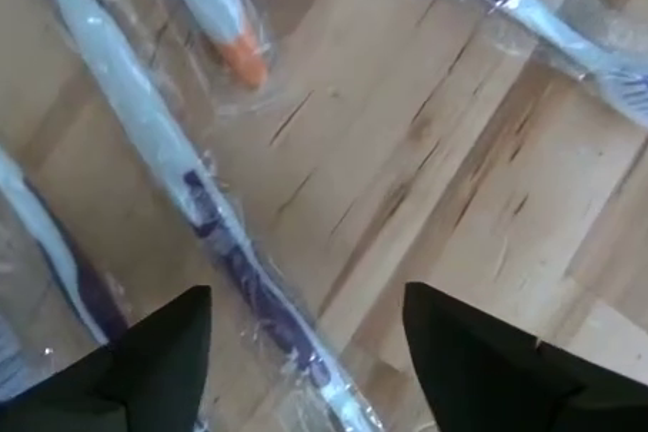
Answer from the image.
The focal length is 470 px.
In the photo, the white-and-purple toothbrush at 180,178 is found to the left of the gripper.
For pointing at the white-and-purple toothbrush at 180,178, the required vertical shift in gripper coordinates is up.
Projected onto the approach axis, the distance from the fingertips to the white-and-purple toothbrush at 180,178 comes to 0.6in.
